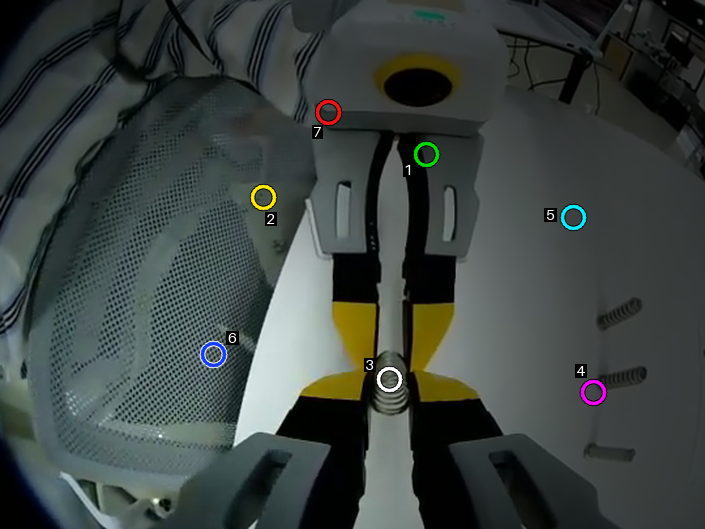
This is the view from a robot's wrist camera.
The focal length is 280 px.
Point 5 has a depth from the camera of 0.243 m.
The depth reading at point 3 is 0.113 m.
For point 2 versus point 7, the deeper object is point 2.
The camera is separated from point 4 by 0.160 m.
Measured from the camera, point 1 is 0.118 m away.
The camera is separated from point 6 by 0.217 m.
